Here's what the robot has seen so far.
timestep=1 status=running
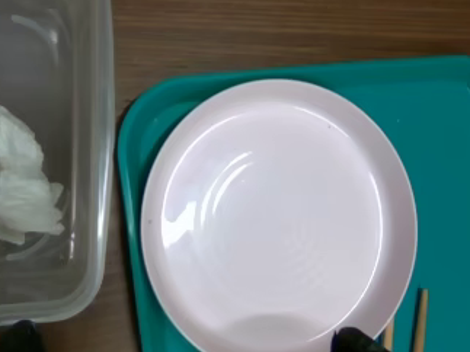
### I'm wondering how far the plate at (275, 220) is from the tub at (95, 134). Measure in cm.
15.8

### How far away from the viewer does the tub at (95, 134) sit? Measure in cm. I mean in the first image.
18.9

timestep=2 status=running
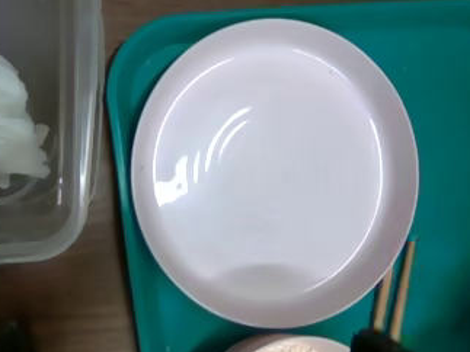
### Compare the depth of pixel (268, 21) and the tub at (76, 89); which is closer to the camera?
tub at (76, 89)

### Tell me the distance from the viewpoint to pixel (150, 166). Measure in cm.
27.4

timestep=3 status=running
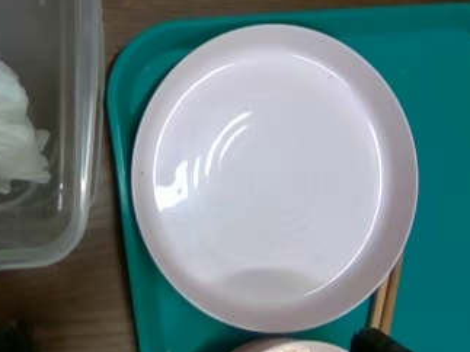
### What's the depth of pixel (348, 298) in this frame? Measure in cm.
30.6

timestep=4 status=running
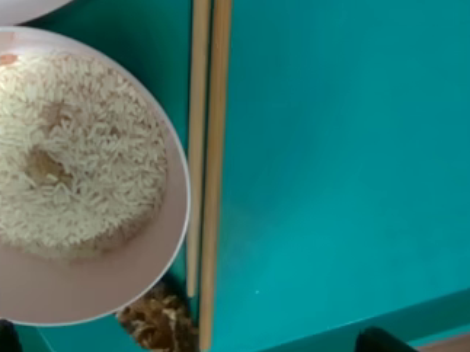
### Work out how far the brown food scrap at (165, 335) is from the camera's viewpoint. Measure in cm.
23.0

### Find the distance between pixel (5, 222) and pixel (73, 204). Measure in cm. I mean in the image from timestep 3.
10.7

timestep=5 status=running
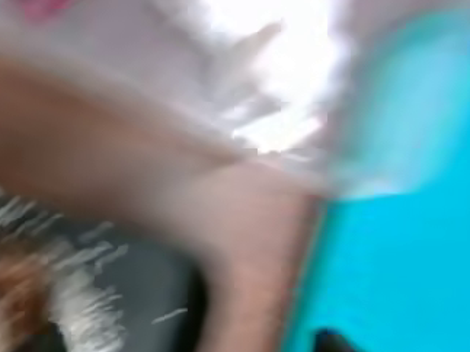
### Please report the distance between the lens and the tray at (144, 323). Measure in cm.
24.4

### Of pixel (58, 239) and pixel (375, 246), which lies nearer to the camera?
pixel (58, 239)

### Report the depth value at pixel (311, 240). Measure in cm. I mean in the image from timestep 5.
26.8

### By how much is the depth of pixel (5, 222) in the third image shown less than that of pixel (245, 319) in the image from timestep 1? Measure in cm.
4.7

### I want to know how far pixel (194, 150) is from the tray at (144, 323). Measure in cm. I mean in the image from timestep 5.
9.4

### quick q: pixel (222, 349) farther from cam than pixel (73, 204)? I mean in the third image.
yes

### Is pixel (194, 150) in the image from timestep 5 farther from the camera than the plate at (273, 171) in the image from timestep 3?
no

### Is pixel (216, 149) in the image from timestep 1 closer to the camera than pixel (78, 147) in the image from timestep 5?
no

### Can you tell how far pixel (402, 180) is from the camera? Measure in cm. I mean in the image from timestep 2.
32.2

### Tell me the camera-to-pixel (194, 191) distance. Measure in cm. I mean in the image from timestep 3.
28.8

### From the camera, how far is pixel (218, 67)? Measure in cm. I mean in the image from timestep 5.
23.2

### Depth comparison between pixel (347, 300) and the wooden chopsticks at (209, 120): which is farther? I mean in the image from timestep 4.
pixel (347, 300)

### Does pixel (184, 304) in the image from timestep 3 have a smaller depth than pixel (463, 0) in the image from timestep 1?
yes

